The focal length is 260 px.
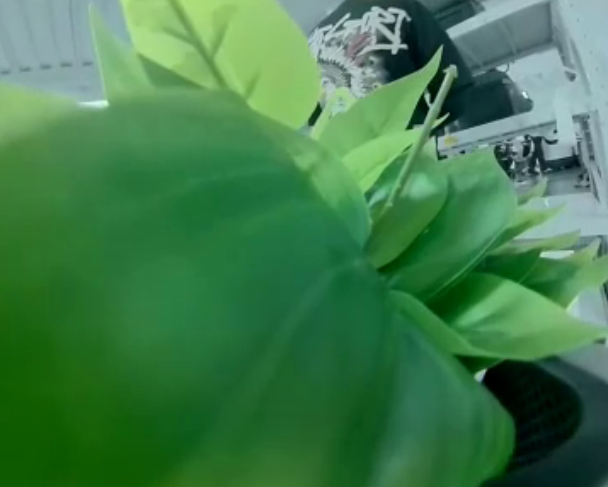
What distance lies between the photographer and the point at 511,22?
0.59m

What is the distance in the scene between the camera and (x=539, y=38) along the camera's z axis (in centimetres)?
70.0

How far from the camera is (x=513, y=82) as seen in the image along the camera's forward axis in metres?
0.72

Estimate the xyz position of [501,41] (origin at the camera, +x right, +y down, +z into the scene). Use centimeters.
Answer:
(91.8, -90.3, 76.0)

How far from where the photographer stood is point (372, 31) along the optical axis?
1.673 ft

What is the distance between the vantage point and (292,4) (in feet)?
6.27

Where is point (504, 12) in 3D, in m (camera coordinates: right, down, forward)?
(0.733, -0.813, 0.536)

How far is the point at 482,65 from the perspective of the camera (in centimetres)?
103.2

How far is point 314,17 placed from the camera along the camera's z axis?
2.05m

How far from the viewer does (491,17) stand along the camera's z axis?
582 mm

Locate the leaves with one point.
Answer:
[171,319]
